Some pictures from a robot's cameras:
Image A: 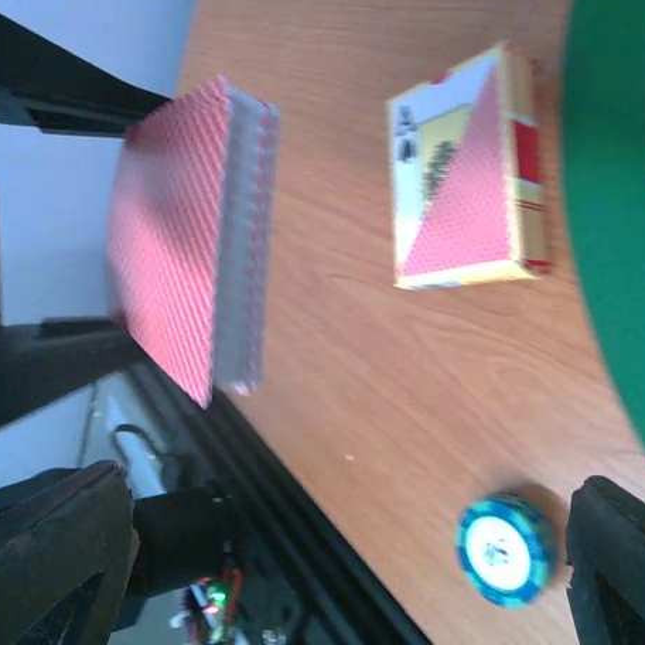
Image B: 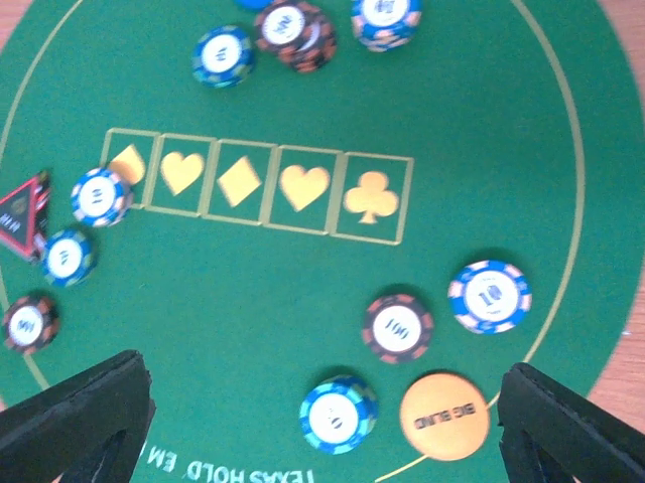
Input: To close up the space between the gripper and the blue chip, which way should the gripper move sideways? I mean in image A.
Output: Right
